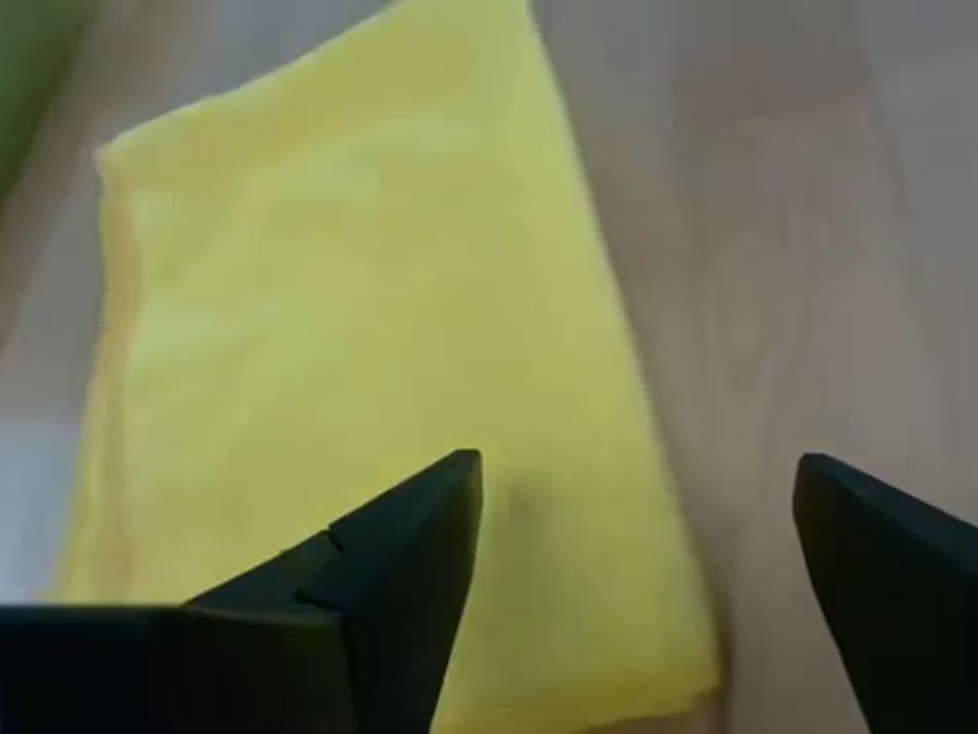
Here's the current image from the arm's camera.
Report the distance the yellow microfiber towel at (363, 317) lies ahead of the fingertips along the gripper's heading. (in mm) roughly 61 mm
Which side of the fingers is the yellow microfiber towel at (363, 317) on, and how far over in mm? 64 mm left
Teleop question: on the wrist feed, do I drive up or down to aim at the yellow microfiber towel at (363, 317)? up
